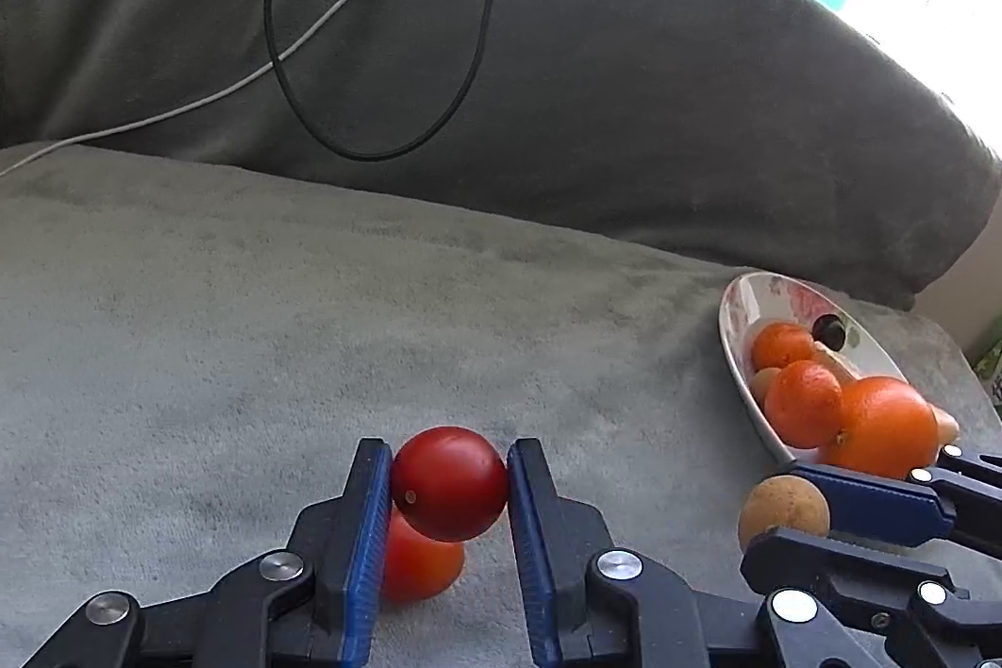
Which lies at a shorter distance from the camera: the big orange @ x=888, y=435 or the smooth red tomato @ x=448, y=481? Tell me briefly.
The smooth red tomato sits closer.
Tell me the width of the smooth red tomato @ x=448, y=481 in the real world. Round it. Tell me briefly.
Probably around 2 cm.
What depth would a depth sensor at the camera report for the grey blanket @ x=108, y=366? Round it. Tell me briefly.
About 18 cm.
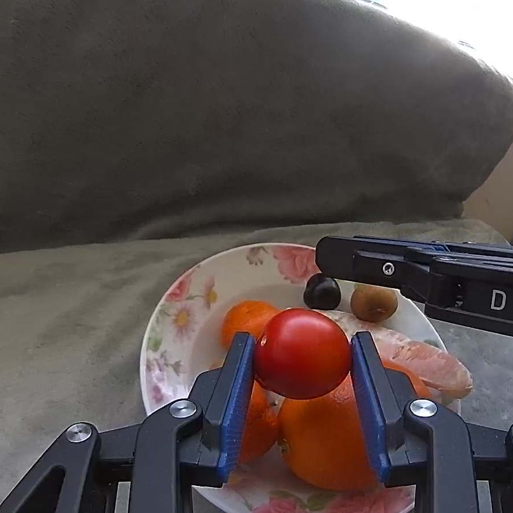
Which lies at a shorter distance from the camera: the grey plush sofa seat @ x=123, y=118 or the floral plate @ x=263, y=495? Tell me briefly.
The floral plate sits closer.
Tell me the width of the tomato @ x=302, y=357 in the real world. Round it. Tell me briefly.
Probably around 3 cm.
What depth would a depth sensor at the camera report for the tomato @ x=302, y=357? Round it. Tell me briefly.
About 10 cm.
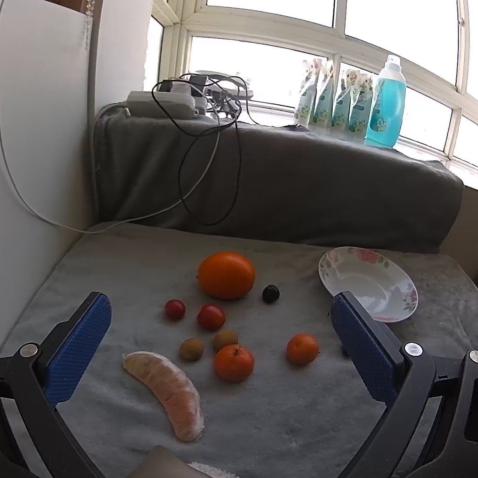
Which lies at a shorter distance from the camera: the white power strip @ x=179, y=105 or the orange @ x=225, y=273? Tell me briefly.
The orange sits closer.
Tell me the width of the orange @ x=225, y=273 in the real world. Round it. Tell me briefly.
Probably around 7 cm.
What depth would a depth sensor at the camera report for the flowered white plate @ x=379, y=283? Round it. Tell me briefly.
About 38 cm.
